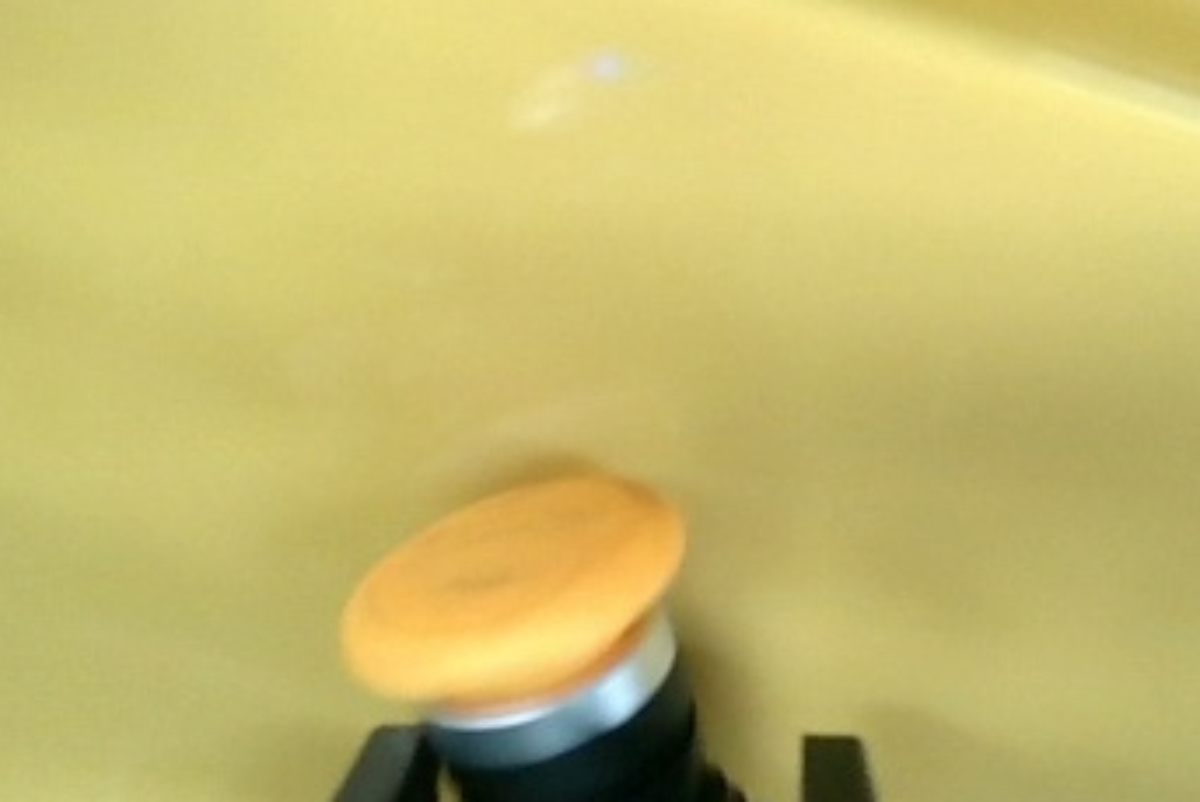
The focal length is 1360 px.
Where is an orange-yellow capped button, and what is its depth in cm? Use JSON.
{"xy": [526, 611], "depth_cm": 14.0}
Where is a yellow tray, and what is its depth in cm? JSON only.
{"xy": [1058, 320], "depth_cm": 16.2}
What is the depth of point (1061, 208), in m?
0.16
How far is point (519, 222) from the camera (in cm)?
15.7
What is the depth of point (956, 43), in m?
0.15
